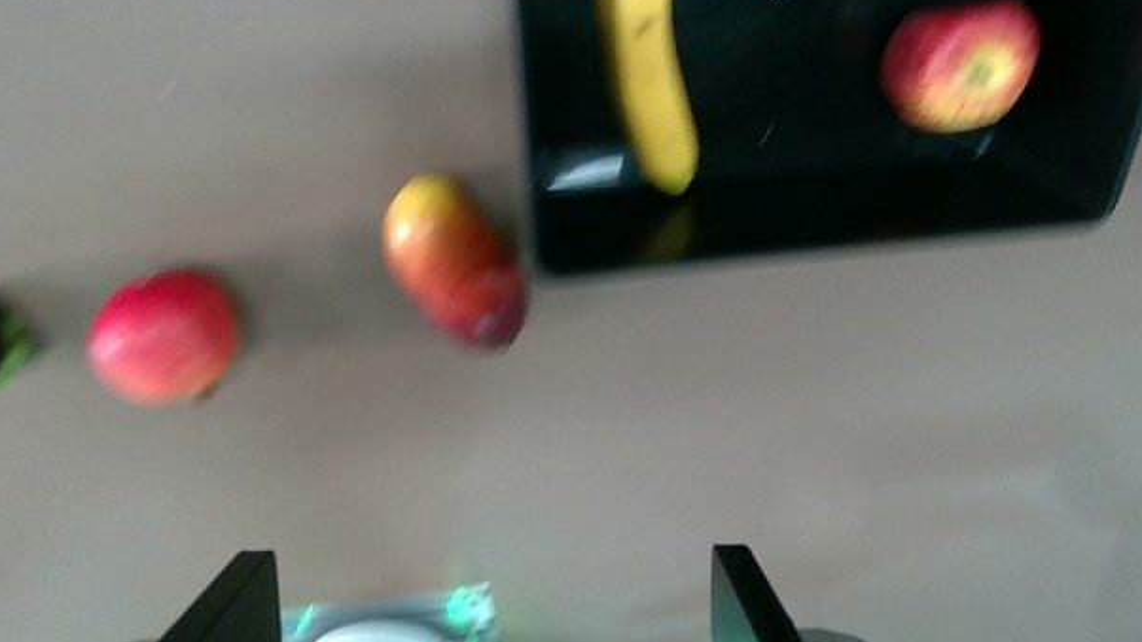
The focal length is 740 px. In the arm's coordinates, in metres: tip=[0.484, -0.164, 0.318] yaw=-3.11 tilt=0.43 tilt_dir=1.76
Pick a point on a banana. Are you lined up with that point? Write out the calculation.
Banana: at (644, 4)
Where the gripper would land: (486, 127)
Error right in the image: about 0.087 m
Error up in the image: about 0.073 m
Image right, in the arm's axes = (cos(yaw), sin(yaw)) = (cos(-3.11), sin(-3.11)) = (-1.000, -0.032)
Image up, in the arm's axes = (-sin(yaw), cos(yaw)) = (0.032, -1.000)
Move = error right * image right + error up * image up = 0.087 * (-1.000, -0.032) + 0.073 * (0.032, -1.000) = (-0.085, -0.076) m
Goal = tip + move = (0.484, -0.164) + (-0.085, -0.076) = (0.399, -0.240) m
Distance to move = sqrt((-0.085)^2 + (-0.076)^2) = 0.114 m
Lined up (within 0.02 m)? 0.114 >= 0.02, so no
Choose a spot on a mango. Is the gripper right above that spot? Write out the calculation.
Mango: at (455, 260)
Where the gripper would land: (486, 127)
Error right in the image: about -0.022 m
Error up in the image: about -0.063 m
Image right, in the arm's axes = (cos(yaw), sin(yaw)) = (cos(-3.11), sin(-3.11)) = (-1.000, -0.032)
Image up, in the arm's axes = (-sin(yaw), cos(yaw)) = (0.032, -1.000)
Move = error right * image right + error up * image up = -0.022 * (-1.000, -0.032) + (-0.063) * (0.032, -1.000) = (0.020, 0.064) m
Goal = tip + move = (0.484, -0.164) + (0.020, 0.064) = (0.504, -0.100) m
Distance to move = sqrt(0.020^2 + 0.064^2) = 0.067 m
Lined up (within 0.02 m)? 0.067 >= 0.02, so no
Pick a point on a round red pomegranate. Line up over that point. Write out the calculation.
Round red pomegranate: at (165, 336)
Where the gripper would land: (486, 127)
Error right in the image: about -0.193 m
Error up in the image: about -0.096 m
Image right, in the arm's axes = (cos(yaw), sin(yaw)) = (cos(-3.11), sin(-3.11)) = (-1.000, -0.032)
Image up, in the arm's axes = (-sin(yaw), cos(yaw)) = (0.032, -1.000)
Move = error right * image right + error up * image up = -0.193 * (-1.000, -0.032) + (-0.096) * (0.032, -1.000) = (0.190, 0.102) m
Goal = tip + move = (0.484, -0.164) + (0.190, 0.102) = (0.674, -0.062) m
Distance to move = sqrt(0.190^2 + 0.102^2) = 0.216 m
Lined up already (within 0.02 m)? 0.216 >= 0.02, so no
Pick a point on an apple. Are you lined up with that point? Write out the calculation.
Apple: at (959, 67)
Where the gripper would land: (486, 127)
Error right in the image: about 0.255 m
Error up in the image: about 0.041 m
Image right, in the arm's axes = (cos(yaw), sin(yaw)) = (cos(-3.11), sin(-3.11)) = (-1.000, -0.032)
Image up, in the arm's axes = (-sin(yaw), cos(yaw)) = (0.032, -1.000)
Move = error right * image right + error up * image up = 0.255 * (-1.000, -0.032) + 0.041 * (0.032, -1.000) = (-0.254, -0.049) m
Goal = tip + move = (0.484, -0.164) + (-0.254, -0.049) = (0.230, -0.213) m
Distance to move = sqrt((-0.254)^2 + (-0.049)^2) = 0.259 m
Lined up (within 0.02 m)? 0.259 >= 0.02, so no
